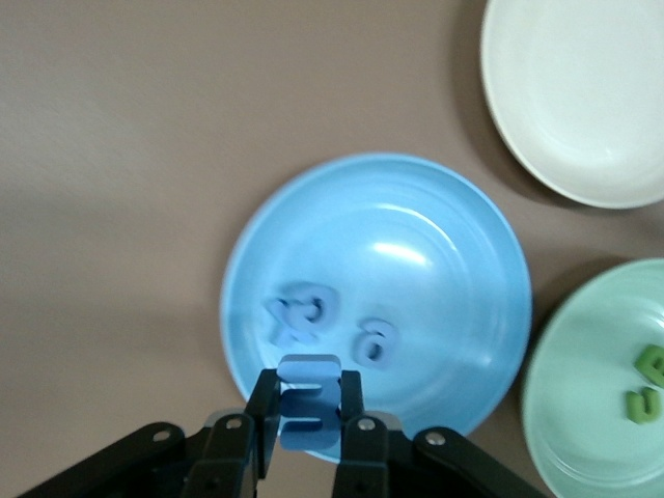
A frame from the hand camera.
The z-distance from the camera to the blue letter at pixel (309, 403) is 14.7cm.
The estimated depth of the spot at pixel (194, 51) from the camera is 24.8cm.
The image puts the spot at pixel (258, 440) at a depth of 12.4cm.
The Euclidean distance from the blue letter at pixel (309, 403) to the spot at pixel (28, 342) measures 20.6cm.
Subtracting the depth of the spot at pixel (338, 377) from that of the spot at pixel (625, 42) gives 14.5cm.
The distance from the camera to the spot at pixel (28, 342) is 24.6cm.
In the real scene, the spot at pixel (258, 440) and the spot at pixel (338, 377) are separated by 3.6cm, point to point.
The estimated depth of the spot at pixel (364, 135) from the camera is 27.0cm.
